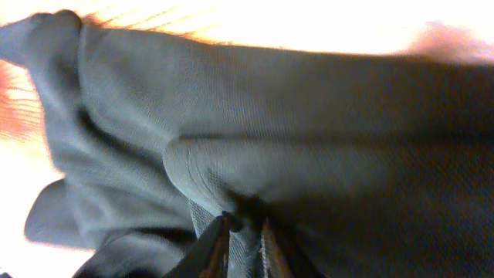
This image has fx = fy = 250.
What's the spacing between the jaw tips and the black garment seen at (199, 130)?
4.4 cm
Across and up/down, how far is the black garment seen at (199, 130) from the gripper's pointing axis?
left: 1.9 cm, up: 3.0 cm
